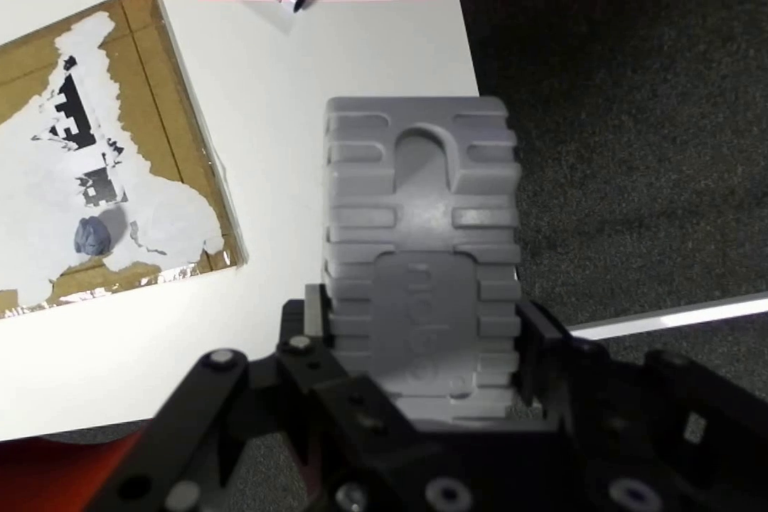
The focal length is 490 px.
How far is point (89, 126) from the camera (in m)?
0.375
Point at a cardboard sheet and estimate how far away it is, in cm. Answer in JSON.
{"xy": [144, 116], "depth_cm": 36.4}
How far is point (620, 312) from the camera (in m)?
1.054
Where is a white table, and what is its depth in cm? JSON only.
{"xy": [274, 178], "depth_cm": 36.1}
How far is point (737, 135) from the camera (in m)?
0.920
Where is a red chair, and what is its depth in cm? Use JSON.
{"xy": [25, 480], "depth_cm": 64.9}
